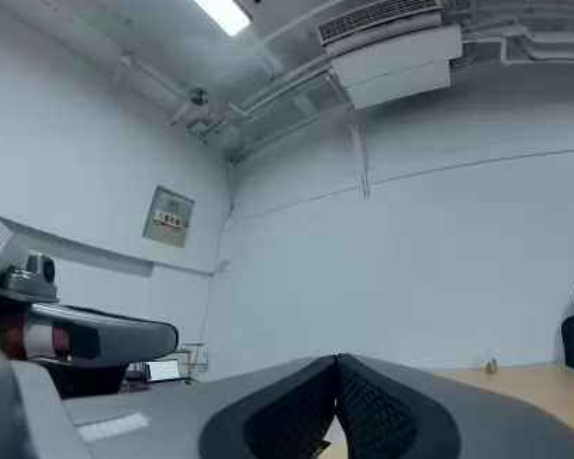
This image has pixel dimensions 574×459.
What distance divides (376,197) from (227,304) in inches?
73.50

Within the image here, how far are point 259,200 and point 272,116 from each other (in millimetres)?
1008

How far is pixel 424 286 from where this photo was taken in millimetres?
1137

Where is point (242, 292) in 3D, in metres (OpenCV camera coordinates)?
(-0.470, 0.633, 2.180)

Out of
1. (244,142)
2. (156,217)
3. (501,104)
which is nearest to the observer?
(501,104)

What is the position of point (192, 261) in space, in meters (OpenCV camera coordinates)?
(-1.059, 0.331, 2.355)

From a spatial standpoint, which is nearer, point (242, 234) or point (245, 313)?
point (245, 313)

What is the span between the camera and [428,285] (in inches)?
44.13

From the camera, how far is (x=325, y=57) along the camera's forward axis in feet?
5.12

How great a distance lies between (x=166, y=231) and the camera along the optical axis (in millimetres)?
2206

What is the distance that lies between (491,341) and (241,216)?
2644 mm

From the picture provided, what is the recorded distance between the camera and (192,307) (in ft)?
7.37

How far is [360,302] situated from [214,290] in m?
1.79

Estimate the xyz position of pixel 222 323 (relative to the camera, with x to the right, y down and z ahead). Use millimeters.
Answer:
(-733, 999, 2241)

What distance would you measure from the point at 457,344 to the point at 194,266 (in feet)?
8.25

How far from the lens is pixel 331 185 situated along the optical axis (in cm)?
190.2

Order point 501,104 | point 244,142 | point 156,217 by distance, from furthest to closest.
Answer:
point 244,142 → point 156,217 → point 501,104

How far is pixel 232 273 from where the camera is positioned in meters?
2.37

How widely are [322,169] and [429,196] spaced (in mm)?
1045

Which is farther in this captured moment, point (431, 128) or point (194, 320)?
point (194, 320)

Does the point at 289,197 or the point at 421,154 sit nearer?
the point at 421,154

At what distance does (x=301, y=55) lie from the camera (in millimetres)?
1744

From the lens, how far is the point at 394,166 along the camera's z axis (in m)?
1.56
